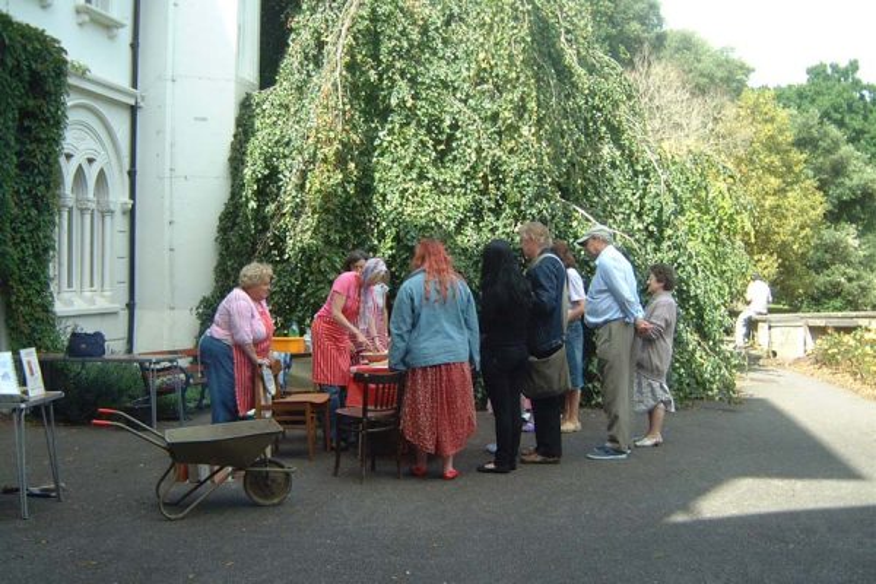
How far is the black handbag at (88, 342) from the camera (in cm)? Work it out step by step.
Endpoints: (66, 345), (105, 345)
True span ≈ 39.6 cm
Span in pixels = 105 − 66 = 39 px
Focal length ≈ 1070 px
Distance from the camera = focal length × true span / span in pixels = 1070 × 39.6 / 39 = 1086.5 cm
